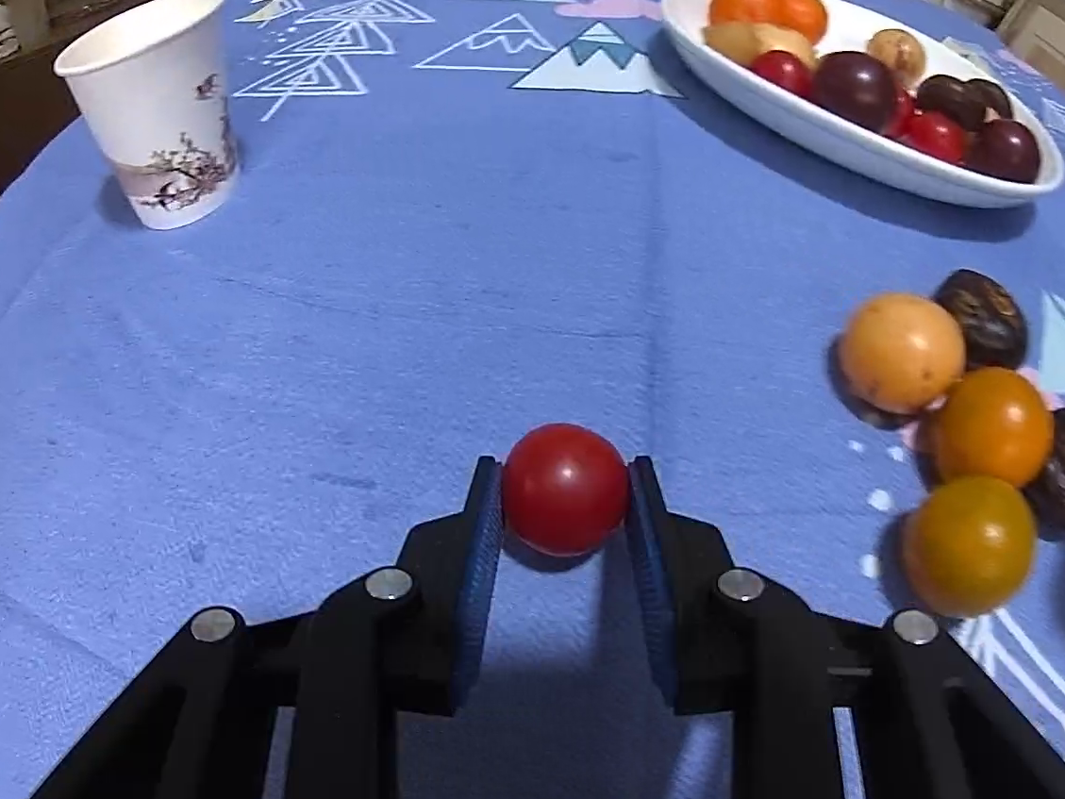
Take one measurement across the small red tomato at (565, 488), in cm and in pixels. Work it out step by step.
True span ≈ 2.8 cm
Edge pixels: (565, 424), (565, 557)
Span in the image = 557 − 424 = 133 px
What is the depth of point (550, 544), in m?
0.11
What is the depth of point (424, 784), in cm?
9.2
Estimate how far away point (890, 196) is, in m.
0.24
